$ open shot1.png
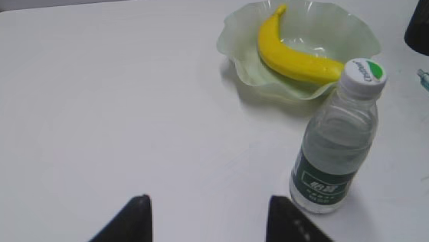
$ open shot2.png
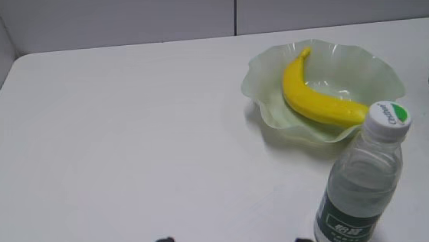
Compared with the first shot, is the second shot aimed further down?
No

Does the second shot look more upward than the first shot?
Yes

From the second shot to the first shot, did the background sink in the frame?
No

